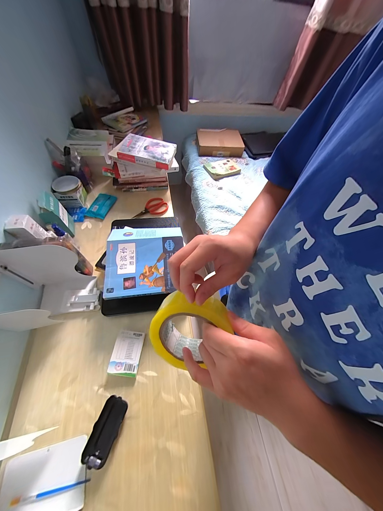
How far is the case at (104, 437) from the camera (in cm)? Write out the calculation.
Opposite edges: (120, 396), (89, 469)
Actual size across the line of sight ≈ 17.5 cm
Size in the image = sqrt((120 - 89)^2 + (469 - 396)^2) = 79 px
Focal length ≈ 170 px
Depth = focal length * actual size / size in the image = 170 * 17.5 / 79 = 37.7 cm
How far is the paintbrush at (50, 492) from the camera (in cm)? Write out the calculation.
Opposite edges: (10, 503), (89, 481)
Actual size across the line of sight ≈ 16.0 cm
Size in the image = sqrt((89 - 10)^2 + (503 - 481)^2) = 82 px
Depth = focal length * actual size / size in the image = 170 * 16.0 / 82 = 33.2 cm
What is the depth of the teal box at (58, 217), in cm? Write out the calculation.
Opposite edges: (39, 195), (73, 237)
Actual size across the line of sight ≈ 18.3 cm
Size in the image = sqrt((73 - 39)^2 + (237 - 195)^2) = 54 px
Depth = focal length * actual size / size in the image = 170 * 18.3 / 54 = 57.6 cm
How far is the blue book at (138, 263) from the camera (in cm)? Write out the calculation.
Opposite edges: (106, 244), (184, 244)
Actual size across the line of sight ≈ 23.5 cm
Size in the image = 184 - 106 = 78 px
Depth = focal length * actual size / size in the image = 170 * 23.5 / 78 = 51.2 cm
